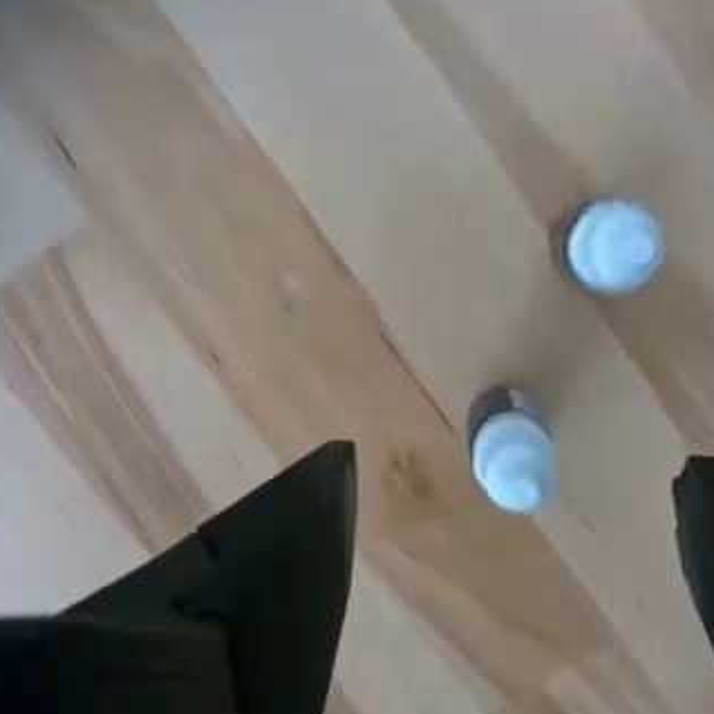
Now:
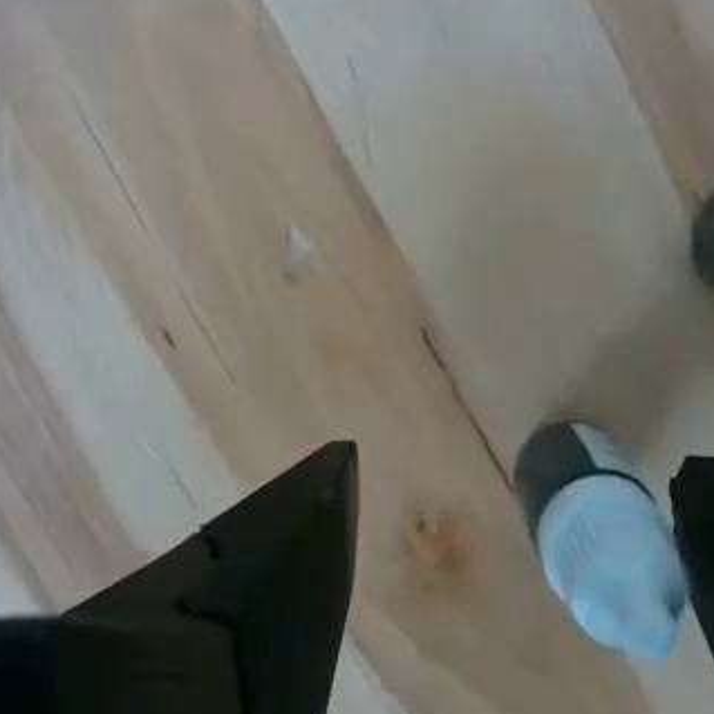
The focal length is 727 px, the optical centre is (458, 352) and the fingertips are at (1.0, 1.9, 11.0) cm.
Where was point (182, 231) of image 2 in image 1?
[216, 286]
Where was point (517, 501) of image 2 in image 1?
[464, 446]
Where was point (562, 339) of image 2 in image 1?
[477, 327]
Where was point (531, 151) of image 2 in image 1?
[434, 204]
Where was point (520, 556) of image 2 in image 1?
[471, 485]
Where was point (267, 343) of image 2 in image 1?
[279, 354]
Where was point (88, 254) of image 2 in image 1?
[158, 308]
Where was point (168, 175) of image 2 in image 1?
[203, 250]
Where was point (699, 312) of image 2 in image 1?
[566, 295]
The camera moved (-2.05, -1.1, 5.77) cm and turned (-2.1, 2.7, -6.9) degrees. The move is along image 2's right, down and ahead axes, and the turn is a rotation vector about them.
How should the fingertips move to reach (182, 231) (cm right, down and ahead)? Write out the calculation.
Match in image 1: (216, 286)
Lens distortion: small
Corrected for the turn = (216, 286) rotated by (2.1, -2.7, 6.9) degrees = (188, 226)
Shift in x = 188 - 182 = 6 px, too small to triangulate
Estimated depth ≈ 11.4 cm
Right of the camera = (x - centre x) * depth / focal length = (182 - 458) * 11.4 / 727 = -4.3 cm
Down from the camera = (y - centre y) * depth / focal length = (231 - 352) * 11.4 / 727 = -1.9 cm
From the fingertips = (right, down, depth) - fingertips = (-4.3, -1.9, 11.4) - (1.0, 1.9, 11.0) = (-5.3, -3.8, 0.4) cm
Between the fingers? no
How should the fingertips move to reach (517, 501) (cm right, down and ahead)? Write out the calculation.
Match in image 1: (464, 446)
Lens distortion: small
Corrected for the turn = (464, 446) rotated by (2.1, -2.7, 6.9) degrees = (420, 417)
Shift in x = 420 - 517 = -97 px
Pixels from centre = 420 - 458 = -38 px
Depth = (focal length * move right - pixels from centre * move ahead) / shift = (727 * (-2.05) - (-38) * 5.77) / (-97) = (-1490.35 - (-219.26)) / (-97) = -1271.09 / (-97) = 13.1 cm
Right of the camera = (x - centre x) * depth / focal length = (517 - 458) * 13.1 / 727 = 1.1 cm
Down from the camera = (y - centre y) * depth / focal length = (501 - 352) * 13.1 / 727 = 2.7 cm
From the fingertips = (right, down, depth) - fingertips = (1.1, 2.7, 13.1) - (1.0, 1.9, 11.0) = (0.1, 0.8, 2.1) cm
Between the fingers? no
